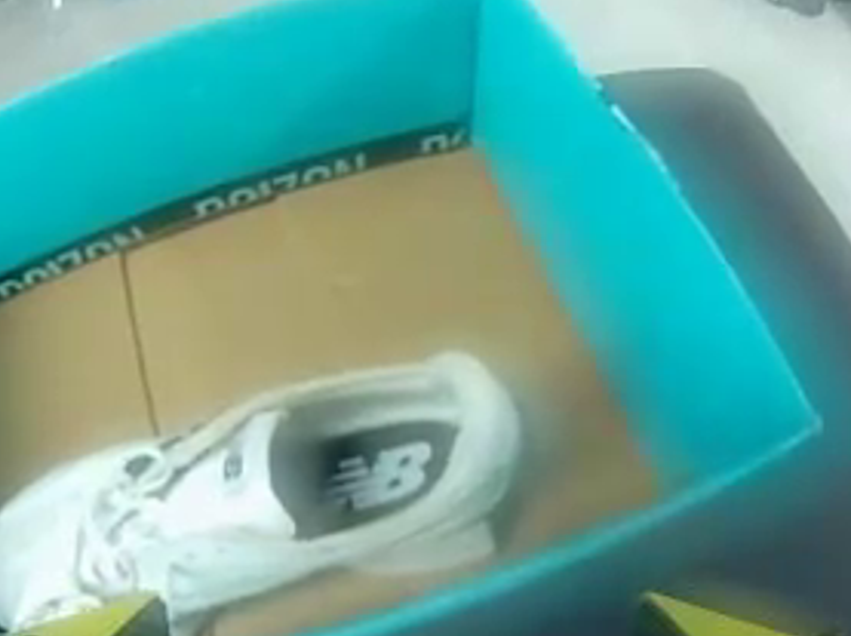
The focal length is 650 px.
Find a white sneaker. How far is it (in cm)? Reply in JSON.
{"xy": [379, 471], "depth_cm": 29.5}
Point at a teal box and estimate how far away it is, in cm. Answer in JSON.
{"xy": [268, 87], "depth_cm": 33.1}
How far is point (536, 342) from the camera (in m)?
0.373
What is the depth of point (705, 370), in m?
0.258
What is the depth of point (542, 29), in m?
0.277
